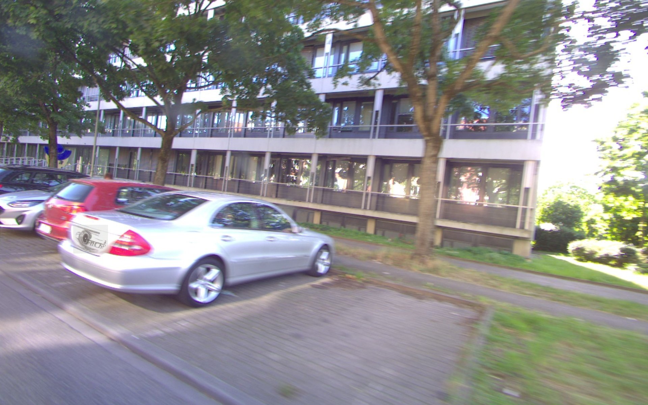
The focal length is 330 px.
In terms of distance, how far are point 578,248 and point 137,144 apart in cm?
3367

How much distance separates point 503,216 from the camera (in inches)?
630

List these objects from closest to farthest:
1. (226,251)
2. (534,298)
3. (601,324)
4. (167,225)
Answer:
(167,225) < (226,251) < (601,324) < (534,298)

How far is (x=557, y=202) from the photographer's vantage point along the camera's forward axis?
2570 cm

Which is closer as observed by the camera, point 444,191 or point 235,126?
point 444,191

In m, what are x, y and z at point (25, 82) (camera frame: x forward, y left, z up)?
(14.56, 13.10, 5.41)

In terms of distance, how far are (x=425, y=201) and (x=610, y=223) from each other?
19.2 m

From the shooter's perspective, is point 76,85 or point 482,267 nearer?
point 482,267

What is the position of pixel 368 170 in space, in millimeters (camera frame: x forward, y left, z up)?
(18400, -2394, 2178)

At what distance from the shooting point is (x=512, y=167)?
15874 millimetres

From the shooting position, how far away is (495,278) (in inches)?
311

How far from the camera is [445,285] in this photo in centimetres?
681

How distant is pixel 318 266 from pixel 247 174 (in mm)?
19603

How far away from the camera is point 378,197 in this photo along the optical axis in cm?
1935

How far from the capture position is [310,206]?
2011cm

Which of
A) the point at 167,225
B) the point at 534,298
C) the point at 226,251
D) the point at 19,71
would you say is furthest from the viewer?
the point at 19,71

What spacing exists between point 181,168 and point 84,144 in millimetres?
14890

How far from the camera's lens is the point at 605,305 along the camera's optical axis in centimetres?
642

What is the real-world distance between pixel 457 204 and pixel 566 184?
39136 millimetres

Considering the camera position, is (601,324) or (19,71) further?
(19,71)

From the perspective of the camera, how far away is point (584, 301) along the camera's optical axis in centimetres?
658

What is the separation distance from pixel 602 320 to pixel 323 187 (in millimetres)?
15380

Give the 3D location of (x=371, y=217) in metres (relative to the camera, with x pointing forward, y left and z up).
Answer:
(18.97, -2.61, -0.33)
